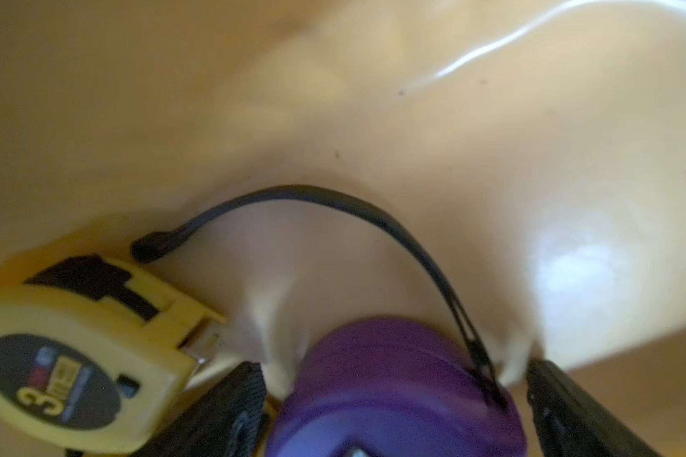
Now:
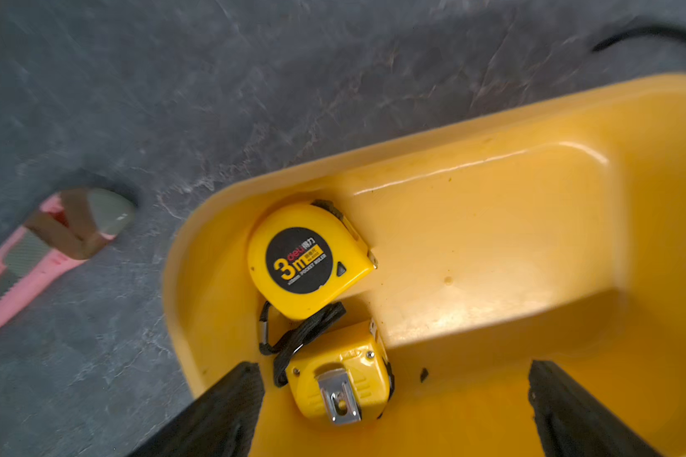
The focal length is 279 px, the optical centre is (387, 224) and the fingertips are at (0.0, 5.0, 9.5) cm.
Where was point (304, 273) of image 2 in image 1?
[76, 402]
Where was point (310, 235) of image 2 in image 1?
[40, 344]
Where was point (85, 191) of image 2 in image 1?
out of view
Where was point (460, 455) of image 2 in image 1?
out of view
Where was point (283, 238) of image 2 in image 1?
[0, 356]
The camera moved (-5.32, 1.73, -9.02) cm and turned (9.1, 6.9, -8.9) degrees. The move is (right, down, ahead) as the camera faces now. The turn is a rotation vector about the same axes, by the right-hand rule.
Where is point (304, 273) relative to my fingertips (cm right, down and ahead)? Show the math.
In image 1: (76, 402)
Lens distortion: small
With the camera's turn undone = (76, 402) rotated by (-9.1, -6.9, 8.9) degrees = (-100, 441)
Parallax in x = -100 - 304 = -404 px
Pixels from centre = -100 - 387 = -487 px
Depth = (focal length * move right - pixels from centre * move ahead) / parallax = (279 * (-5.32) - (-487) * (-9.02)) / (-404) = (-1484.28 - 4392.74) / (-404) = -5877.02 / (-404) = 14.5 cm
Right of the camera: about -4.4 cm
Down from the camera: about 2.4 cm
Offset = (right, down, depth) - fingertips = (-4.4, 2.4, 14.5) - (0.0, 5.0, 9.5) = (-4.4, -2.6, 5.0) cm
Between the fingers? no
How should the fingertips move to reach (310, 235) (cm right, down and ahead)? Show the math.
In image 1: (40, 344)
Lens distortion: small
With the camera's turn undone = (40, 344) rotated by (-9.1, -6.9, 8.9) degrees = (-121, 355)
Parallax in x = -121 - 310 = -431 px
Pixels from centre = -121 - 387 = -508 px
Depth = (focal length * move right - pixels from centre * move ahead) / parallax = (279 * (-5.32) - (-508) * (-9.02)) / (-431) = (-1484.28 - 4582.16) / (-431) = -6066.44 / (-431) = 14.1 cm
Right of the camera = (x - centre x) * depth / focal length = (310 - 387) * 14.1 / 279 = -3.9 cm
Down from the camera = (y - centre y) * depth / focal length = (235 - 224) * 14.1 / 279 = 0.6 cm
Offset = (right, down, depth) - fingertips = (-3.9, 0.6, 14.1) - (0.0, 5.0, 9.5) = (-3.9, -4.4, 4.6) cm
Between the fingers? no
